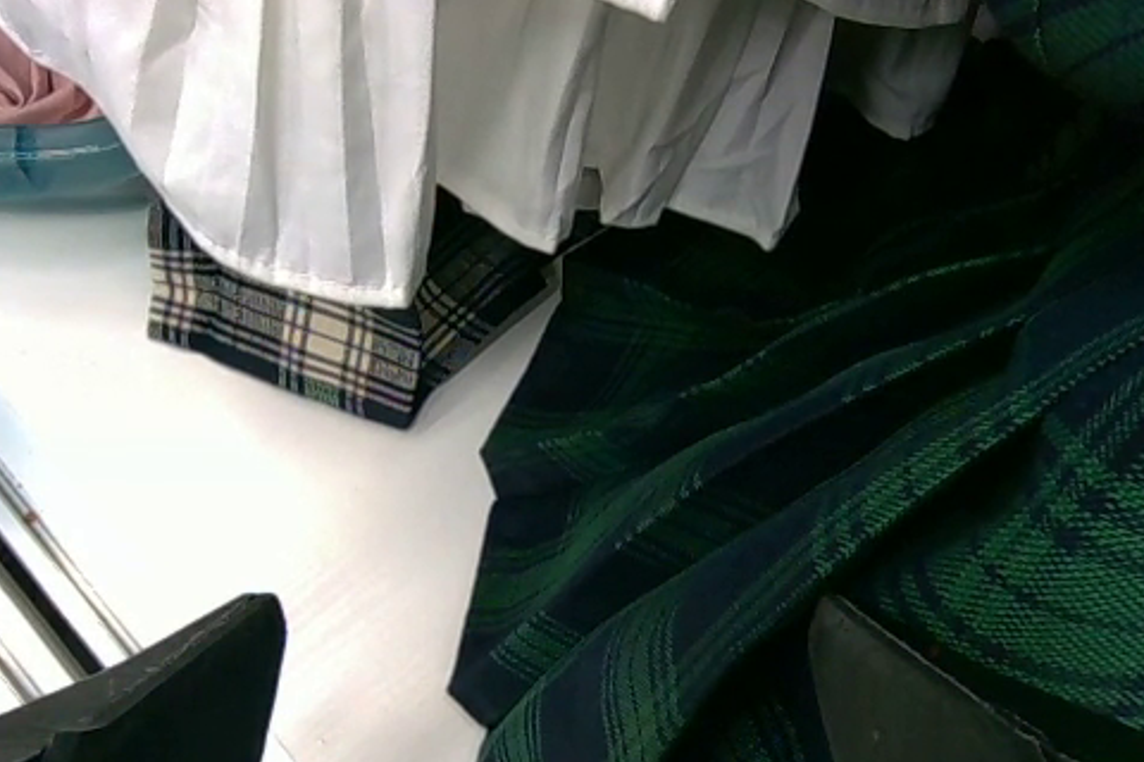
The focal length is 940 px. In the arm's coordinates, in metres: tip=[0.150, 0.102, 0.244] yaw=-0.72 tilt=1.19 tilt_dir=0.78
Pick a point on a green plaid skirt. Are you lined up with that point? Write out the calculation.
Green plaid skirt: at (999, 408)
Where the gripper would land, going straight down: (458, 726)
Gap right in the image ≈ 0.054 m
Gap up in the image ≈ 0.019 m
Image right, in the arm's axes = (cos(yaw), sin(yaw)) = (cos(-0.72), sin(-0.72)) = (0.752, -0.659)
Image up, in the arm's axes = (-sin(yaw), cos(yaw)) = (0.659, 0.752)
Move = gap right × image right + gap up × image up = 0.054 × (0.752, -0.659) + 0.019 × (0.659, 0.752) = (0.053, -0.021) m
New position = tip + move = (0.150, 0.102) + (0.053, -0.021) = (0.203, 0.081) m
Length of the move = √(0.053² + (-0.021)²) = 0.057 m
Lined up (within 0.02 m)? 0.057 ≥ 0.02, so no
